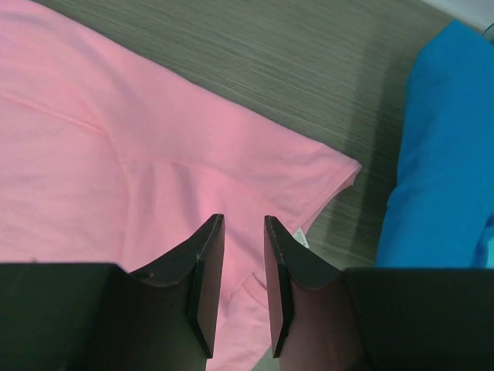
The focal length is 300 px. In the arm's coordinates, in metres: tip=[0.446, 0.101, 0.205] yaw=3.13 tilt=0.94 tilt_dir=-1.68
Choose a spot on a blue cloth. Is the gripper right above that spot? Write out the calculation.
Blue cloth: pixel (438, 224)
Spot straight below the gripper: (223, 210)
Offset right in the image ≈ 0.170 m
Offset up in the image ≈ -0.008 m
Image right, in the arm's axes = (cos(yaw), sin(yaw)) = (cos(3.13), sin(3.13)) = (-1.000, 0.012)
Image up, in the arm's axes = (-sin(yaw), cos(yaw)) = (-0.012, -1.000)
Move = offset right * image right + offset up * image up = 0.170 * (-1.000, 0.012) + (-0.008) * (-0.012, -1.000) = (-0.170, 0.010) m
New position = tip + move = (0.446, 0.101) + (-0.170, 0.010) = (0.276, 0.111) m
Distance to move = sqrt((-0.170)^2 + 0.010^2) = 0.170 m
Lined up (within 0.02 m)? 0.170 >= 0.02, so no
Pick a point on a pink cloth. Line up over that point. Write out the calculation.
Pink cloth: pixel (120, 154)
Spot straight below the gripper: (223, 210)
Offset right in the image ≈ -0.111 m
Offset up in the image ≈ 0.060 m
Image right, in the arm's axes = (cos(yaw), sin(yaw)) = (cos(3.13), sin(3.13)) = (-1.000, 0.012)
Image up, in the arm's axes = (-sin(yaw), cos(yaw)) = (-0.012, -1.000)
Move = offset right * image right + offset up * image up = -0.111 * (-1.000, 0.012) + 0.060 * (-0.012, -1.000) = (0.110, -0.061) m
New position = tip + move = (0.446, 0.101) + (0.110, -0.061) = (0.556, 0.040) m
Distance to move = sqrt(0.110^2 + (-0.061)^2) = 0.126 m
Lined up already (within 0.02 m)? 0.126 >= 0.02, so no
